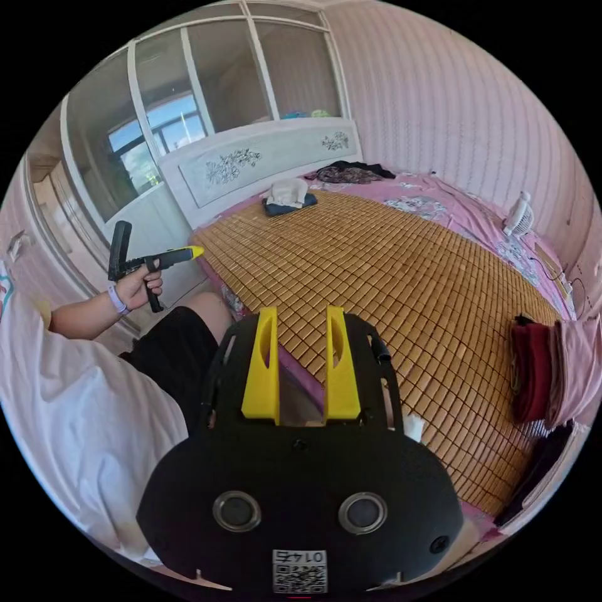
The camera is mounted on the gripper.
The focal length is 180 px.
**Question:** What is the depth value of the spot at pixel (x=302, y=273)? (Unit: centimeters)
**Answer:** Approx. 49.7 cm

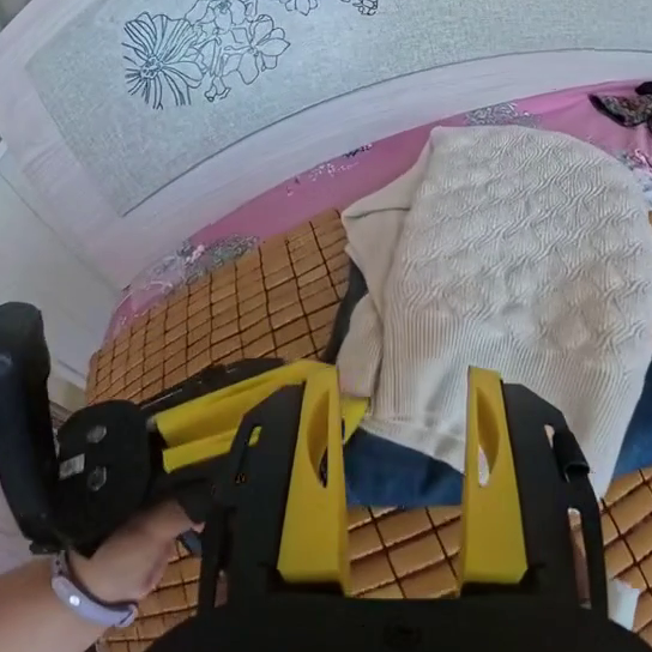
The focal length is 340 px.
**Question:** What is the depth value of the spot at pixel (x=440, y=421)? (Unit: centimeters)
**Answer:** Approx. 18.4 cm

